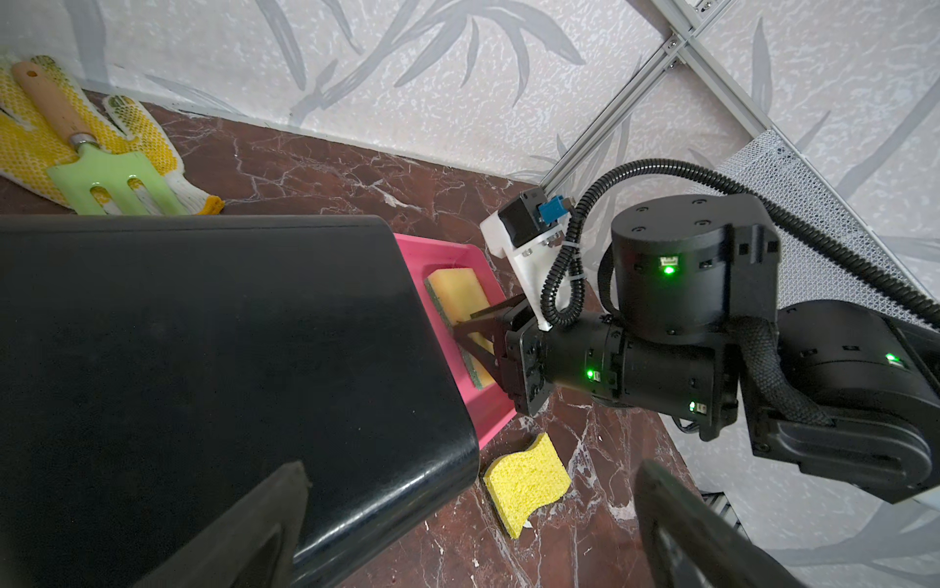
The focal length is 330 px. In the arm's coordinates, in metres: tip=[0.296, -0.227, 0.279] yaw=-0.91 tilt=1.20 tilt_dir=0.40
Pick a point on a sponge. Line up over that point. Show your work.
Sponge: pixel (527, 478)
Where the gripper would land: (369, 511)
Offset right in the picture ≈ 0.235 m
Offset up in the picture ≈ 0.054 m
Picture right, in the arm's axes = (cos(yaw), sin(yaw)) = (cos(-0.91), sin(-0.91)) = (0.614, -0.790)
Picture up, in the arm's axes = (-sin(yaw), cos(yaw)) = (0.790, 0.614)
Move = offset right × picture right + offset up × picture up = 0.235 × (0.614, -0.790) + 0.054 × (0.790, 0.614) = (0.187, -0.152) m
New position = tip + move = (0.296, -0.227) + (0.187, -0.152) = (0.483, -0.379) m
Distance to move = √(0.187² + (-0.152)²) = 0.241 m
Lined up to begin with (within 0.02 m)? 0.241 ≥ 0.02, so no
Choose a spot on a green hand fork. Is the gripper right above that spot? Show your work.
Green hand fork: pixel (99, 170)
Where the gripper would land: (369, 511)
Offset right in the picture ≈ -0.250 m
Offset up in the picture ≈ 0.255 m
Picture right, in the arm's axes = (cos(yaw), sin(yaw)) = (cos(-0.91), sin(-0.91)) = (0.614, -0.790)
Picture up, in the arm's axes = (-sin(yaw), cos(yaw)) = (0.790, 0.614)
Move = offset right × picture right + offset up × picture up = -0.250 × (0.614, -0.790) + 0.255 × (0.790, 0.614) = (0.048, 0.354) m
New position = tip + move = (0.296, -0.227) + (0.048, 0.354) = (0.344, 0.127) m
Distance to move = √(0.048² + 0.354²) = 0.357 m
Lined up (within 0.02 m)? 0.357 ≥ 0.02, so no
